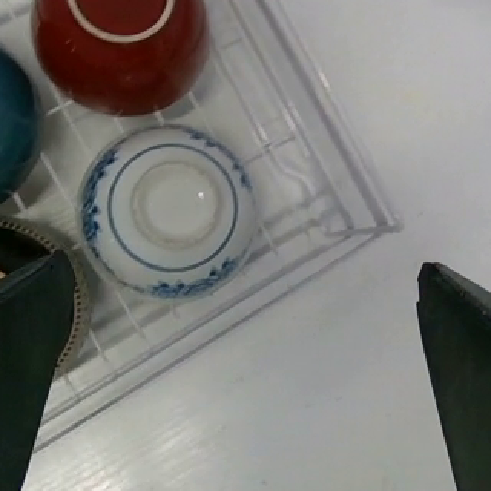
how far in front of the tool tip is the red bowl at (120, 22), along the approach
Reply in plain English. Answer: The forward distance from the fingertips along the gripper's pointing direction to the red bowl at (120, 22) is 0.212m.
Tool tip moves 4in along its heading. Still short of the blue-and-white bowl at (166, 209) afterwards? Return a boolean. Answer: true
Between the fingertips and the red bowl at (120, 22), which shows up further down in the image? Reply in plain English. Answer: The fingertips are further down in the image.
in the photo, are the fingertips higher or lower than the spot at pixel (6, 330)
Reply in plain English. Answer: In the photo, the fingertips appear higher than the spot at pixel (6, 330).
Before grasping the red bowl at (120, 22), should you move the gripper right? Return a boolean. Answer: false
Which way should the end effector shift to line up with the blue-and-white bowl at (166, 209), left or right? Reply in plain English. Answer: The lateral correction needed for the blue-and-white bowl at (166, 209) is to the left.
